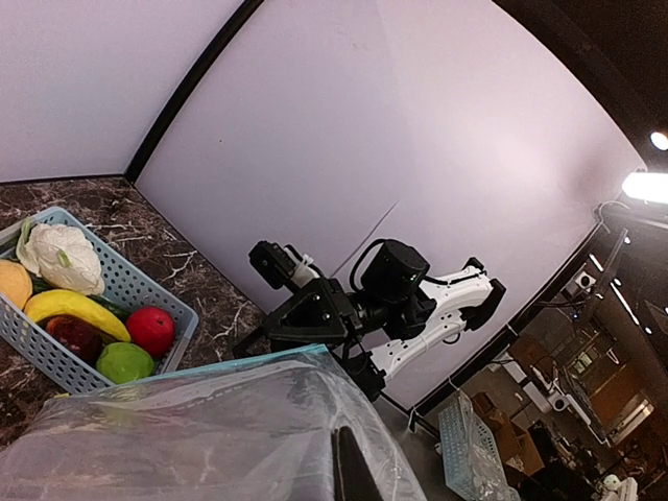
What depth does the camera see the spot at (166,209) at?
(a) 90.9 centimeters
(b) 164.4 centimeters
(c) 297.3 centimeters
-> (a)
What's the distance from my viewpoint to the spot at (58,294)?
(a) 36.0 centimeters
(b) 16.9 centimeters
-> (a)
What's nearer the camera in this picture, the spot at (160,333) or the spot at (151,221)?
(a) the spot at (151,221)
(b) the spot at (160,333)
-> (b)
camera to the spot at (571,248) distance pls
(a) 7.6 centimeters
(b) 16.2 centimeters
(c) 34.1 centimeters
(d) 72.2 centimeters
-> (d)
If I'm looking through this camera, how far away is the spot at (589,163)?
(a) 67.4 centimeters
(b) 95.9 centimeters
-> (a)
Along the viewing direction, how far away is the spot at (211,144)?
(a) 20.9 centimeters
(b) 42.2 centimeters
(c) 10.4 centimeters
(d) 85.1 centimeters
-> (d)
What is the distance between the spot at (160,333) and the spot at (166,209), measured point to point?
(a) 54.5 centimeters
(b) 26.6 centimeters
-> (a)
